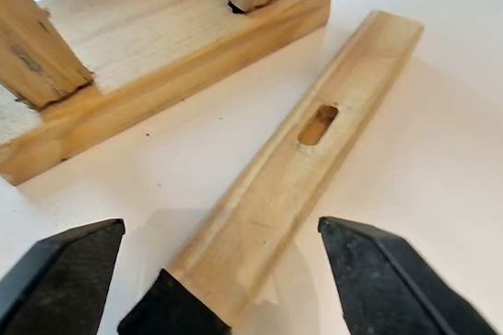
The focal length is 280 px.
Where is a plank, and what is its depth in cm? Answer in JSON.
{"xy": [223, 266], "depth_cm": 11.0}
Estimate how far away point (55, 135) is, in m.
0.141
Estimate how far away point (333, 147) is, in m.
0.133
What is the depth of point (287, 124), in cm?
14.1
